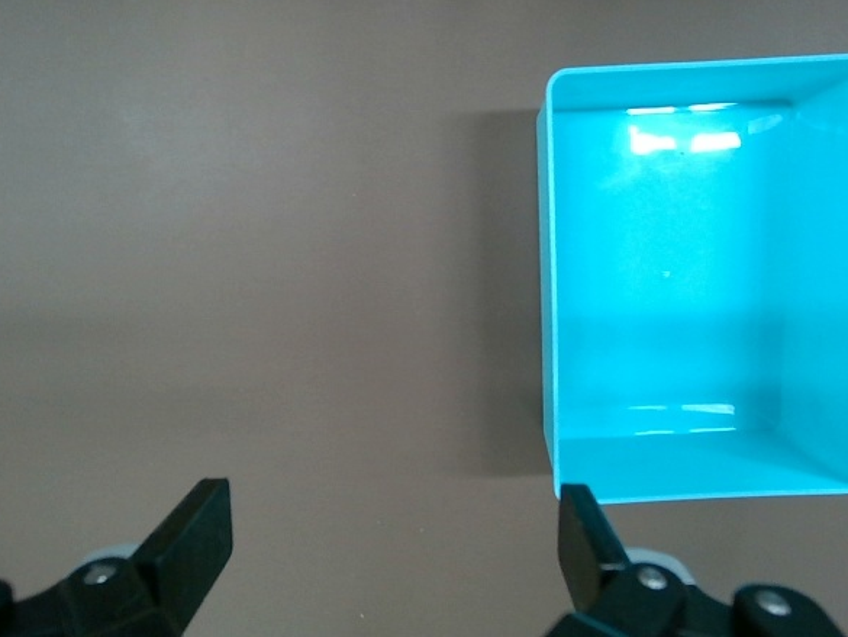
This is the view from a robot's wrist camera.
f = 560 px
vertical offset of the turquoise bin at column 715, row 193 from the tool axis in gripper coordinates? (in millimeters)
up by 106mm
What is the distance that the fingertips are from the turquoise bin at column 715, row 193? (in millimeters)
438mm
